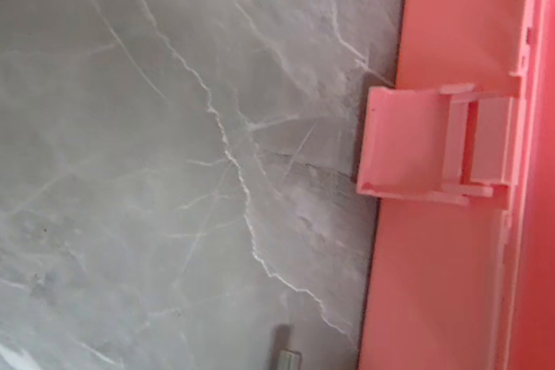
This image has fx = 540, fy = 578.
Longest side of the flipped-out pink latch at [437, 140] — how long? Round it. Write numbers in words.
seven centimetres

